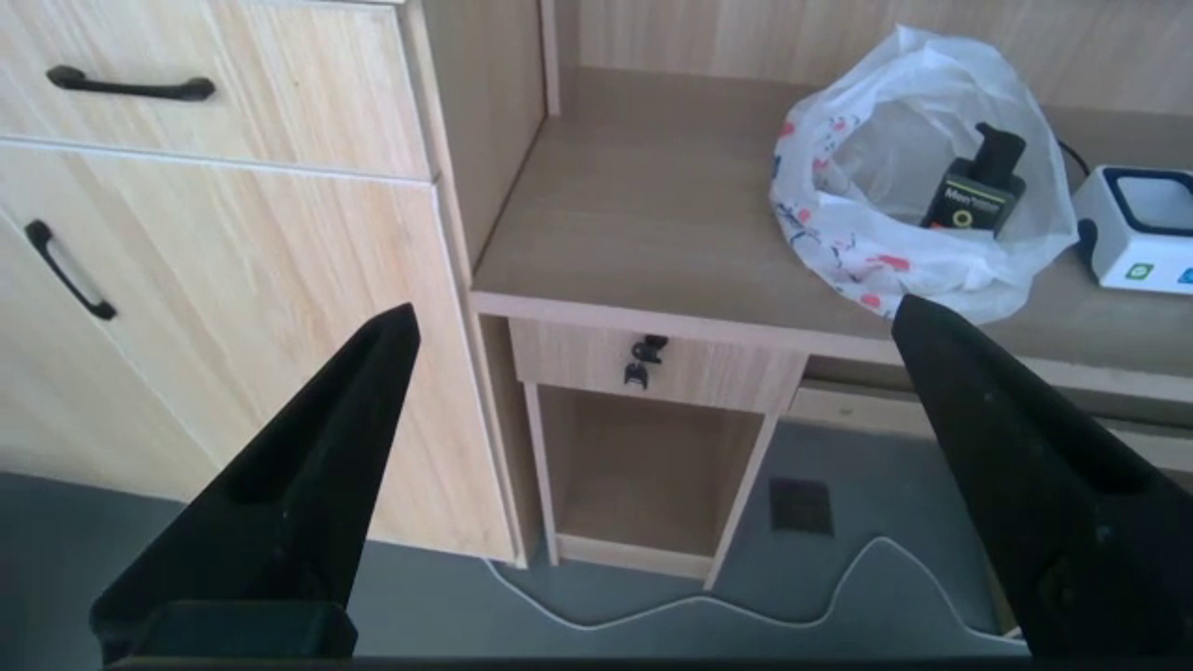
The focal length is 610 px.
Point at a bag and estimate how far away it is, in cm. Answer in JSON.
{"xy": [877, 136], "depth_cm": 60.5}
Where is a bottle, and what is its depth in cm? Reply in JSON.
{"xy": [979, 192], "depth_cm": 47.5}
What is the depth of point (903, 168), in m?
0.610
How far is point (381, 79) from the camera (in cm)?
38.4
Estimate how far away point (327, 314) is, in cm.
55.4
